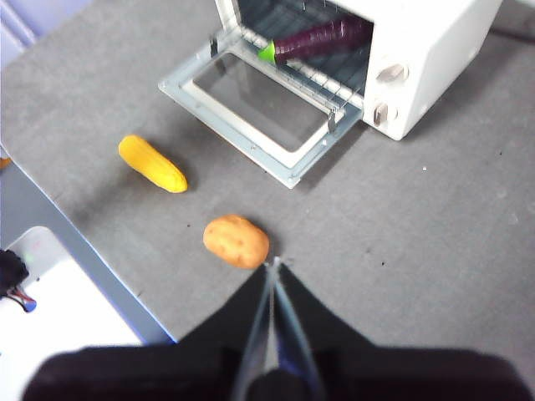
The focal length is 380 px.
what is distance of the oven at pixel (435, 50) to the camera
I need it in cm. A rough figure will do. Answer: Approximately 40 centimetres.
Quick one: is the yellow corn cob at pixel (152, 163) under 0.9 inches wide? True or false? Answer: False.
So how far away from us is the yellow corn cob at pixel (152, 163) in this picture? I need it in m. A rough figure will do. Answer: Approximately 0.56 metres.
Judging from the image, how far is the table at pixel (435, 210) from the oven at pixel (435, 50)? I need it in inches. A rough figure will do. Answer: Approximately 9 inches.
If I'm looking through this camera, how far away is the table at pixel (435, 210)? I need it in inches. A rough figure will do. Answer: Approximately 21 inches.
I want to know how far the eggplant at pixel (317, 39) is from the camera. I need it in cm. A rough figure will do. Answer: Approximately 52 centimetres.
